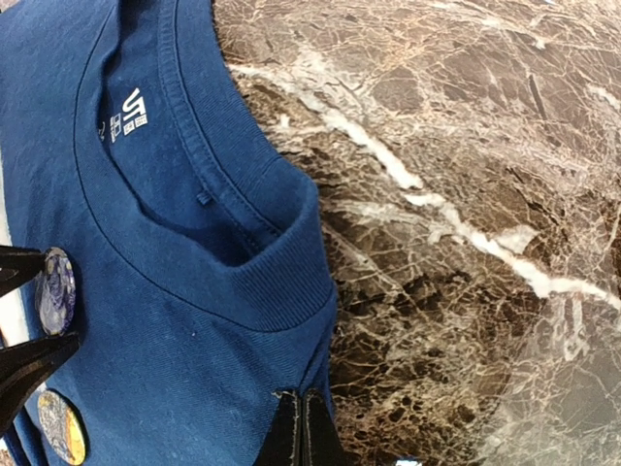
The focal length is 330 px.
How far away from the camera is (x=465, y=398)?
86 mm

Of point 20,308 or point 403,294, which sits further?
point 20,308

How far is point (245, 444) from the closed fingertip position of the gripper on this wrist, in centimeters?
2.8

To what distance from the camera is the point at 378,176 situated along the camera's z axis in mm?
98

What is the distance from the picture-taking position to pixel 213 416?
10.1 centimetres

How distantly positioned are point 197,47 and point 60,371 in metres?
0.161

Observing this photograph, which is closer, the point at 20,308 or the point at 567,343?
the point at 567,343

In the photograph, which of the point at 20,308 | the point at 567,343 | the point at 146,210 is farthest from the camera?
the point at 20,308

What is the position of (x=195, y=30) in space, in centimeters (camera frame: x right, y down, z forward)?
(-4.5, -8.5, 11.7)

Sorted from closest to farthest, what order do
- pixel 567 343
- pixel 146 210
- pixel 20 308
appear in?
pixel 567 343 → pixel 146 210 → pixel 20 308

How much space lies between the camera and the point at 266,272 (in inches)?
3.61

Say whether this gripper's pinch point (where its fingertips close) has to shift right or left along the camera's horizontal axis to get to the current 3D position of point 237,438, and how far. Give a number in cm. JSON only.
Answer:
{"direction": "left", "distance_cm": 2.2}

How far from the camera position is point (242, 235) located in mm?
104

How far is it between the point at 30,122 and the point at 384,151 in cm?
19.7

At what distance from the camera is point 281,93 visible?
4.22 inches

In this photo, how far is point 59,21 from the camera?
149mm

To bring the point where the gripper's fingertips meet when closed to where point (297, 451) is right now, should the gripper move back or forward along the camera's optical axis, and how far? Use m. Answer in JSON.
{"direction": "back", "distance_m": 0.029}

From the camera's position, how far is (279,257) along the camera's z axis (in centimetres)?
9.1

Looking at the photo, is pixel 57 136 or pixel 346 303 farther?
pixel 57 136

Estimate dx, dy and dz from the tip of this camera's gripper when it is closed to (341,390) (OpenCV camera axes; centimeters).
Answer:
(1.2, -0.2, 0.3)

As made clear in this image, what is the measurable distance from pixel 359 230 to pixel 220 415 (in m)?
0.077

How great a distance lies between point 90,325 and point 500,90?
18.1cm

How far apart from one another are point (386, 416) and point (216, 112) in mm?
117

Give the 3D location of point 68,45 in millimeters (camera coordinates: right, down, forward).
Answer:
(-139, -112, 142)

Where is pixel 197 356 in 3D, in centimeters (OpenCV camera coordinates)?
(-3.6, 4.2, 10.4)

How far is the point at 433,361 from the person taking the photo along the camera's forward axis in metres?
0.090
